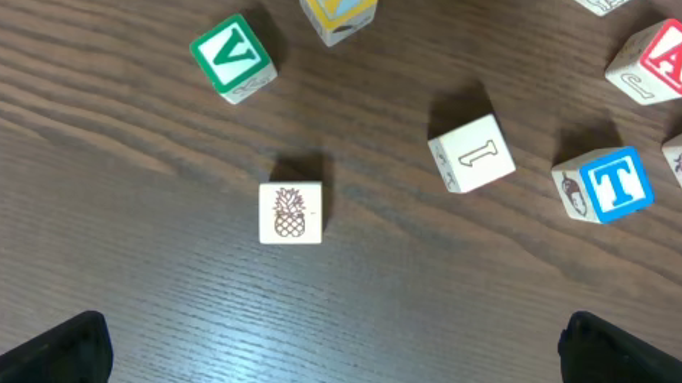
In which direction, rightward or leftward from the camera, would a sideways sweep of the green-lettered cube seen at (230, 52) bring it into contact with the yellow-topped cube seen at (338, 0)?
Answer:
rightward
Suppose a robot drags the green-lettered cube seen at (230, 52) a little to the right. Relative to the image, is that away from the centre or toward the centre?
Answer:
toward the centre
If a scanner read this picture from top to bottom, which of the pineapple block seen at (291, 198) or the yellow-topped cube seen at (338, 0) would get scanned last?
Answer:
the pineapple block
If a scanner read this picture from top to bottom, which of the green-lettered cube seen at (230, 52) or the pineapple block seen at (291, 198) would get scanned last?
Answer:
the pineapple block
